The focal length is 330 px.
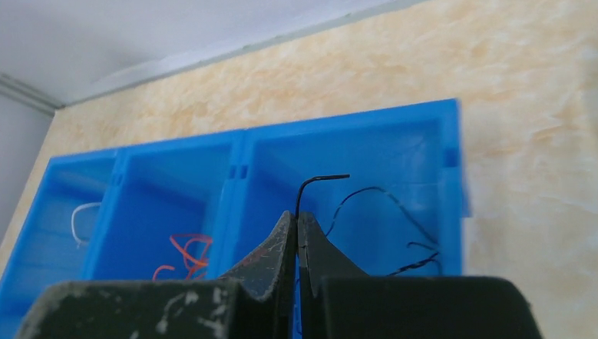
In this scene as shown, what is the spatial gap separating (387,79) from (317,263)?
0.301 metres

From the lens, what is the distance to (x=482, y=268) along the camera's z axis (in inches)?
9.64

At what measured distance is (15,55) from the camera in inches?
24.66

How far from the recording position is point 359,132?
0.712 ft

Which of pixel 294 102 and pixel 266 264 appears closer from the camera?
pixel 266 264

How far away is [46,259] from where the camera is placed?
39.1 centimetres

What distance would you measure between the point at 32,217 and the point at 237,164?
0.974 feet

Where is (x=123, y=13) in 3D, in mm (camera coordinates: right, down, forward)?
(-260, -231, 497)

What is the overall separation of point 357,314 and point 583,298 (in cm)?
26.6

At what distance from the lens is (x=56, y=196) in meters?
0.403

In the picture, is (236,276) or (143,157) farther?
(143,157)

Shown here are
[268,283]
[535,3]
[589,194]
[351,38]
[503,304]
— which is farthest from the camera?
[351,38]

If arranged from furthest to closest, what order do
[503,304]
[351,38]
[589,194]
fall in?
[351,38], [589,194], [503,304]

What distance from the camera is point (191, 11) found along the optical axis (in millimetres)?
477

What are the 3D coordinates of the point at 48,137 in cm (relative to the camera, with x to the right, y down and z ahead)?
(-52.7, -6.6, 70.8)

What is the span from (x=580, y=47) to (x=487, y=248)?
0.610 feet

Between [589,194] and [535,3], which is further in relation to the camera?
[535,3]

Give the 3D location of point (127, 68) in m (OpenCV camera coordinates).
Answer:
(-0.320, -0.188, 0.627)

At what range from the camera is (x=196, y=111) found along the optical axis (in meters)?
0.491

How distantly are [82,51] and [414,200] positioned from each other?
0.621 metres

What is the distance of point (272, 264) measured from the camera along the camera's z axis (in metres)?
0.086

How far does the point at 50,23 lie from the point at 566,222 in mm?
716

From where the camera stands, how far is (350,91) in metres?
0.365
